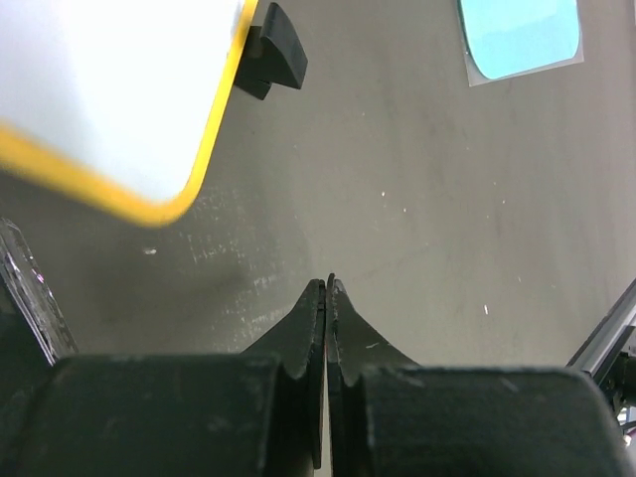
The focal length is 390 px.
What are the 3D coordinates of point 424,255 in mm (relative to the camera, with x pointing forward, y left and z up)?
(247, -65, -11)

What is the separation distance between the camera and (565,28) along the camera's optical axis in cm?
40.7

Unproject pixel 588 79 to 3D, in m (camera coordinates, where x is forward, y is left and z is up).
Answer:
(0.458, -0.317, 0.191)

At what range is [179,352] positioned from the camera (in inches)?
5.82

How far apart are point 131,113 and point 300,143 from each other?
96mm

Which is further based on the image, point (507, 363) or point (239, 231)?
point (507, 363)

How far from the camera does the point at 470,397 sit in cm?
3.1

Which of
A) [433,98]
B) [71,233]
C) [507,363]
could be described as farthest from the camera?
[507,363]

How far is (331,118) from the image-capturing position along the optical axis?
197 millimetres

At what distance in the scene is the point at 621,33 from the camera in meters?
0.55

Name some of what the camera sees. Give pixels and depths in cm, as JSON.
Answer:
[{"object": "black clip", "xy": [275, 52], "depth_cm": 13.1}]

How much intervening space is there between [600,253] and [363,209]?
430mm

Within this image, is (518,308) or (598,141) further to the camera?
(598,141)

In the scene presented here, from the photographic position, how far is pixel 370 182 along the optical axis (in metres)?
0.21

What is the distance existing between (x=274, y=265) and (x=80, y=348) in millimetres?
79

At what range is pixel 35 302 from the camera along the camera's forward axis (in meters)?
0.12

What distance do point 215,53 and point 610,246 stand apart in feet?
1.91

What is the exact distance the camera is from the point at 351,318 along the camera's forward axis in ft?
0.34
